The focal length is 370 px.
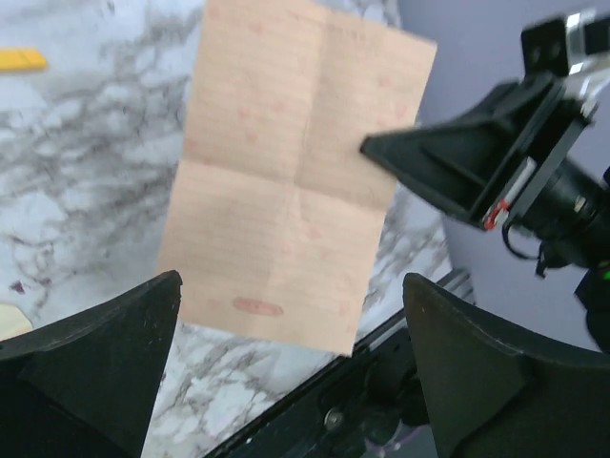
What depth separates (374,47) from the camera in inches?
8.84

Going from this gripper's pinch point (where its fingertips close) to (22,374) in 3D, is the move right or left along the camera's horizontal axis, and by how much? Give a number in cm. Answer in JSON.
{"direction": "left", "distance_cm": 4.5}

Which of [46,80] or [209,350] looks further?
[209,350]

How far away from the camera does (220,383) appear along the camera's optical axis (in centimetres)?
37.4

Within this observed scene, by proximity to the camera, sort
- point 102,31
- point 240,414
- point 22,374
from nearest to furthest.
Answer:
point 22,374 → point 102,31 → point 240,414

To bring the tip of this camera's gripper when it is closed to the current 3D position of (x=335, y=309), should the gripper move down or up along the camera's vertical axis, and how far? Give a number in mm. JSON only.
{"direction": "down", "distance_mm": 32}

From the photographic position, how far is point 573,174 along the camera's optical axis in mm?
244

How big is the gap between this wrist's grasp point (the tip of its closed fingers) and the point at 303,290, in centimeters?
10.1

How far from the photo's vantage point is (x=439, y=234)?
0.661 m

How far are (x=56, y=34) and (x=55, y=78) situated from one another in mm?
36

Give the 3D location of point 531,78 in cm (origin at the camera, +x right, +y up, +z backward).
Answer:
(14.2, 9.9, -23.6)

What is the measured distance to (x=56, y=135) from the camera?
0.961 feet

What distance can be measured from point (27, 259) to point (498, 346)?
32.0 cm

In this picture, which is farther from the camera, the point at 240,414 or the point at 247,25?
the point at 240,414

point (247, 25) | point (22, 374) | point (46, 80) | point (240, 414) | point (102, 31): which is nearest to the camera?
point (22, 374)

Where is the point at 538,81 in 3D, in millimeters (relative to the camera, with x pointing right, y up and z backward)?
(142, 94, -228)

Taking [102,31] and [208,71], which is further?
[102,31]

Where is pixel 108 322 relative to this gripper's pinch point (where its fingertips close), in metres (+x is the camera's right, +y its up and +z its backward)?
(-0.044, -0.004, 0.055)

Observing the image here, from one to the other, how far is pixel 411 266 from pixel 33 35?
20.95 inches

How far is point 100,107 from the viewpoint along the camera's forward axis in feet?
1.032

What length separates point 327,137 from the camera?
0.234 m

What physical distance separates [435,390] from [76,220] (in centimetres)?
29.8

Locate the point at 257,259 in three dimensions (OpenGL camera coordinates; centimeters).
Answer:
(-3.2, -1.6, -24.0)

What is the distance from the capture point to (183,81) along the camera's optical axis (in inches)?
14.35

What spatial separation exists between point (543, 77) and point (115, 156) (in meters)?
0.325

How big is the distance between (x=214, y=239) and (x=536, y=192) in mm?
201

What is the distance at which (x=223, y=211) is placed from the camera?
23.2cm
